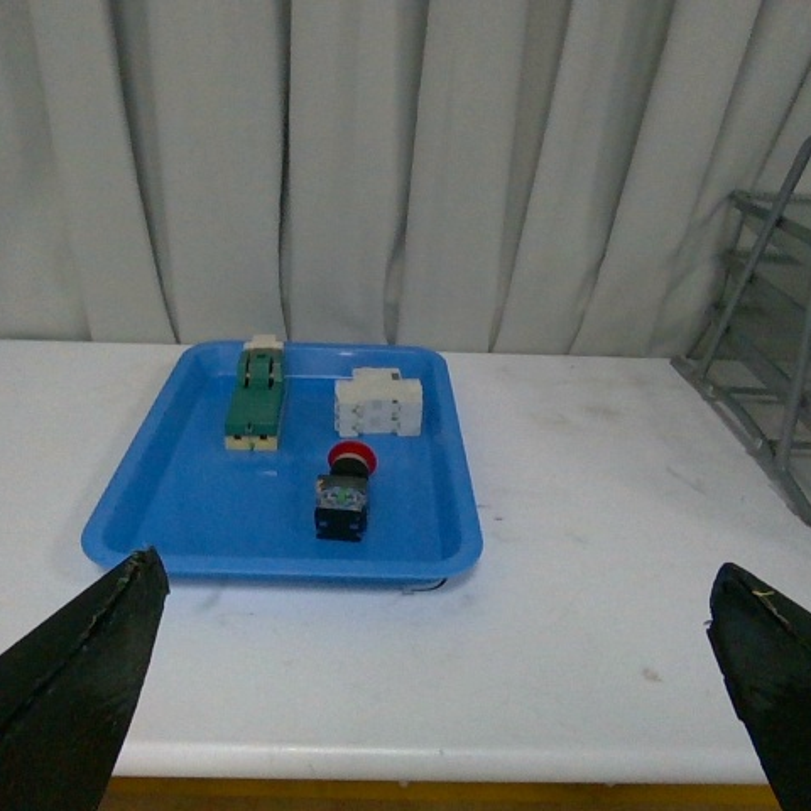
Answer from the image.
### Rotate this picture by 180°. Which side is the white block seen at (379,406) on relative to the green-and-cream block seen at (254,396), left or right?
left

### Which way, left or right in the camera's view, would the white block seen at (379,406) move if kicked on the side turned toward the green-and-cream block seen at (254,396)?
right

